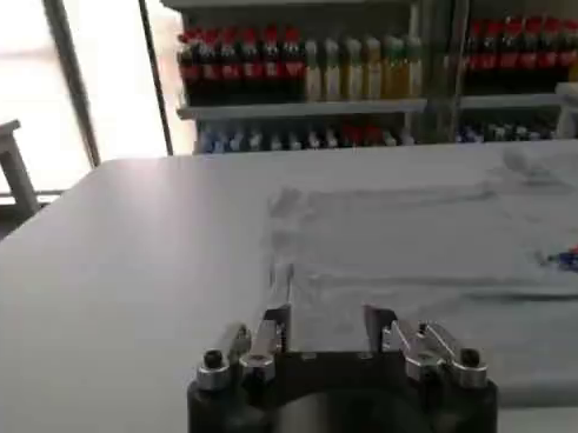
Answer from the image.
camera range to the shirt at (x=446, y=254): 38.2 cm
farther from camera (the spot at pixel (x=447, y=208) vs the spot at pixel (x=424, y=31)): The spot at pixel (x=424, y=31)
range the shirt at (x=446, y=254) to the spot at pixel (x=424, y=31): 153.1 cm
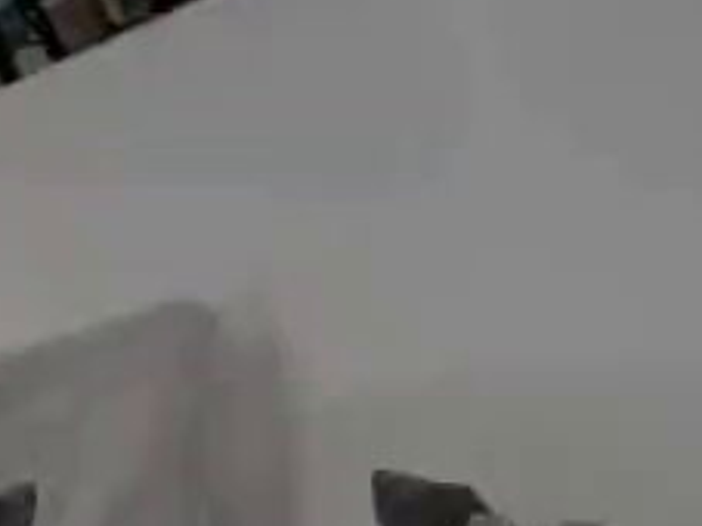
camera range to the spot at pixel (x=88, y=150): 42.9 cm
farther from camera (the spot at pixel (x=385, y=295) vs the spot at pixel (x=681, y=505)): The spot at pixel (x=385, y=295)
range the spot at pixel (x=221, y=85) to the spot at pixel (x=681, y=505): 26.4 cm
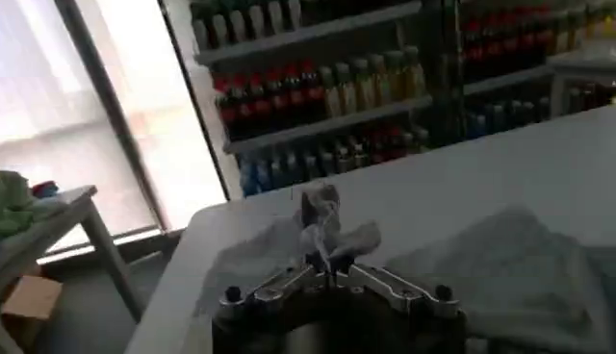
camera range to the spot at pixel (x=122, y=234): 213.2 cm
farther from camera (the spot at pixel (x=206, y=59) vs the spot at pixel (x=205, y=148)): The spot at pixel (x=205, y=148)
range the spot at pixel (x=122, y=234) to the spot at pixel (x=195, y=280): 208.3 cm
